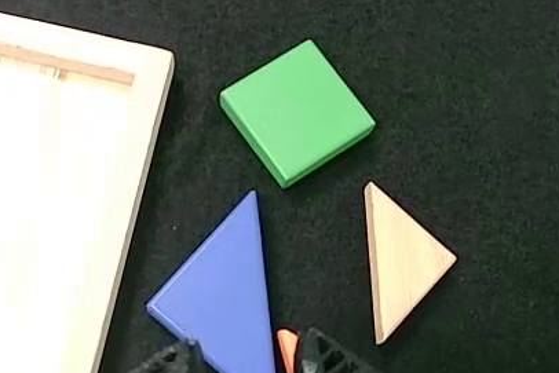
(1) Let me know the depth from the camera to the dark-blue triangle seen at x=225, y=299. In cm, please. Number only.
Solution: 17.7
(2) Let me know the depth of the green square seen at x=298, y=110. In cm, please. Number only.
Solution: 19.2
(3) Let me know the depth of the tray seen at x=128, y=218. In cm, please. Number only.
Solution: 18.5
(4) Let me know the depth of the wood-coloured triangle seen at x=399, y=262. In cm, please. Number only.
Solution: 18.6
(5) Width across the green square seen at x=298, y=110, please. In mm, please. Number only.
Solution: 36
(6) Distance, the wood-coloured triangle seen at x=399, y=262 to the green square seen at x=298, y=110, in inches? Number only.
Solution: 2.2
